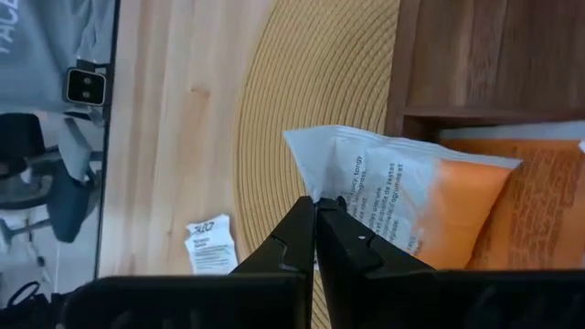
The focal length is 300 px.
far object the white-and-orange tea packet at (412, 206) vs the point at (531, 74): point at (531, 74)
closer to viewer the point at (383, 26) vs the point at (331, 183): point at (331, 183)
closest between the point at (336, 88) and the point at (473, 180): point at (473, 180)
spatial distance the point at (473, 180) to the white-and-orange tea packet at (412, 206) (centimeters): 3
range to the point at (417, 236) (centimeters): 12
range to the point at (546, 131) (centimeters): 13
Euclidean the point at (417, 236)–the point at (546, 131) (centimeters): 8
